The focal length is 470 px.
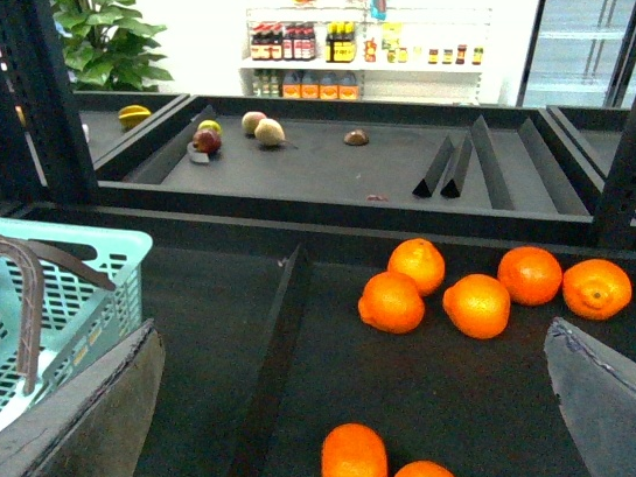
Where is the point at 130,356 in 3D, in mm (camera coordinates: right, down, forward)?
(-34, 22, 85)

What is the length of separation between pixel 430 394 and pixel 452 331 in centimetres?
12.3

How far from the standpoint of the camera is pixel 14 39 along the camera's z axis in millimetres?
763

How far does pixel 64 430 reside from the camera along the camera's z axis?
6.8 centimetres

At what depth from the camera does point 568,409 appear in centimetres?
9.3

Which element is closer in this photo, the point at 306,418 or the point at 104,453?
the point at 104,453

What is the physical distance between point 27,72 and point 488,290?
2.791 feet

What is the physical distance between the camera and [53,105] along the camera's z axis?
84.1 cm

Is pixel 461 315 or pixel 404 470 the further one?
pixel 461 315

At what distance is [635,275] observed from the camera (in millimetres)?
749

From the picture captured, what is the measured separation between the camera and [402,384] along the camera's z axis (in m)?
0.629

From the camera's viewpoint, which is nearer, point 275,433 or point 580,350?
point 580,350

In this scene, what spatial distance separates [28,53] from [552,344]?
0.946m

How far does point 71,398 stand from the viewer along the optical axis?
2.91 inches

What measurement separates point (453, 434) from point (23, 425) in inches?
22.71

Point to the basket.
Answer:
(107, 257)

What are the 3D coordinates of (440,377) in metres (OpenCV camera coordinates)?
(0.165, 0.187, 0.635)

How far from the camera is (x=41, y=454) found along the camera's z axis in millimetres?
64
